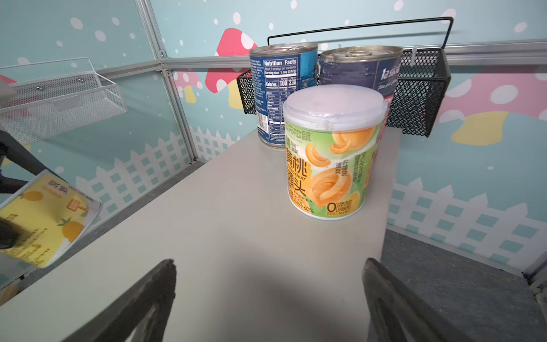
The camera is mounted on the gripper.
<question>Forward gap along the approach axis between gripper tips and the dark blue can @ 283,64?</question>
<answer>Roughly 6.7 in.</answer>
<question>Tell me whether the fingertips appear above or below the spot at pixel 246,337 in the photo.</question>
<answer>In the photo, the fingertips are above the spot at pixel 246,337.</answer>
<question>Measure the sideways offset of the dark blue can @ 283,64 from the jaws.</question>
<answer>Roughly 0.8 in to the right for the dark blue can @ 283,64.</answer>
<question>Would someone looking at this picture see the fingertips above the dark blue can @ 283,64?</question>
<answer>No.</answer>
